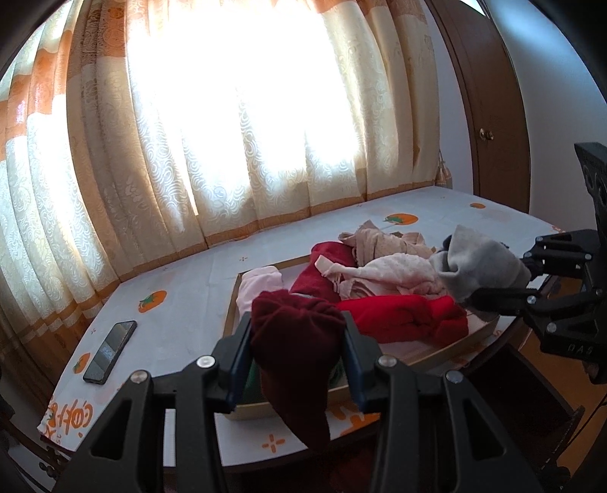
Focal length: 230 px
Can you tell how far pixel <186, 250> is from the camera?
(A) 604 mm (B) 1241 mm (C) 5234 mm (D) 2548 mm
A
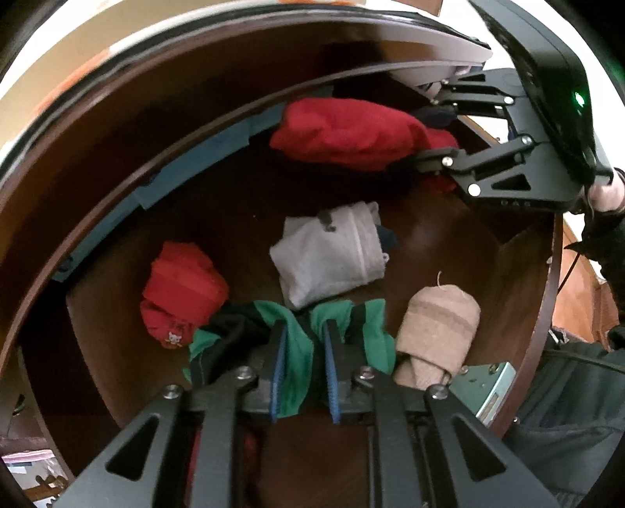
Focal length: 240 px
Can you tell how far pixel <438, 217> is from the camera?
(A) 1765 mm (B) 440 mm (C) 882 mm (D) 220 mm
D
